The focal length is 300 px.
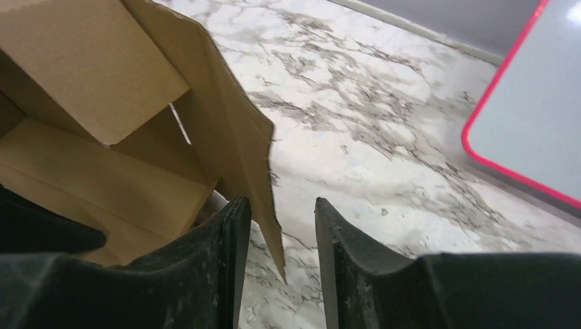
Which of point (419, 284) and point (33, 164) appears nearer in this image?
point (419, 284)

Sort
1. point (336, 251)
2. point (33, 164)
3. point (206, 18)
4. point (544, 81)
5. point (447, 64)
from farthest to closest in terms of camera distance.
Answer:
1. point (206, 18)
2. point (447, 64)
3. point (33, 164)
4. point (544, 81)
5. point (336, 251)

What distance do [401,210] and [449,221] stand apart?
4.4 cm

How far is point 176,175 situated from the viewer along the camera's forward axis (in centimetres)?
29.2

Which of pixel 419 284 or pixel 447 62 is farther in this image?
pixel 447 62

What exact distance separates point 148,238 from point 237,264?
17.0 cm

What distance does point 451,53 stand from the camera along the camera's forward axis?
1.347 ft

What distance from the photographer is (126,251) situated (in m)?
0.26

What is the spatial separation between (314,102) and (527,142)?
214mm

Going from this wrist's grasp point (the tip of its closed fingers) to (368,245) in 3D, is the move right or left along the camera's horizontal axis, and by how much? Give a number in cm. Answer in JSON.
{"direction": "right", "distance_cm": 2.7}

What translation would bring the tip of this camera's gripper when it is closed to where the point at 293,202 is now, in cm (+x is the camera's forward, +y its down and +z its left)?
(13.2, 1.5, -0.6)

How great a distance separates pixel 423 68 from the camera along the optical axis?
39.3cm

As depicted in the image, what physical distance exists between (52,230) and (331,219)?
239 mm

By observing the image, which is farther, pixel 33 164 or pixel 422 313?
pixel 33 164

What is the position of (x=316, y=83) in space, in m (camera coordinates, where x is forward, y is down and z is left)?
(0.376, -0.104, -0.030)

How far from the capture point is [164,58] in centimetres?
15.3

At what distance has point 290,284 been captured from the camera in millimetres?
239

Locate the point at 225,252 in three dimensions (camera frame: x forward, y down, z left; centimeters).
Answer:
(10.7, 3.1, 2.4)

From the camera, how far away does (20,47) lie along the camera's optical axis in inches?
4.64

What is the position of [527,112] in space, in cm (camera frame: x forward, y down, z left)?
(26.0, -4.7, -20.8)

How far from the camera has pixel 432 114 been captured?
0.34 m

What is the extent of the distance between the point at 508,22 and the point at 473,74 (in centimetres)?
8.6

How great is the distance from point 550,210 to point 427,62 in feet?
0.75

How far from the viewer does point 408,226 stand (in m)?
0.27

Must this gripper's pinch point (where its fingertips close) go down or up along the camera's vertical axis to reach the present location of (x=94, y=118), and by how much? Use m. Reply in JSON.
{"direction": "up", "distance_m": 0.041}

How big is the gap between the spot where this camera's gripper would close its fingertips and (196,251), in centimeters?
7.1

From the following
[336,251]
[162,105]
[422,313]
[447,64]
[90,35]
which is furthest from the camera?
[447,64]
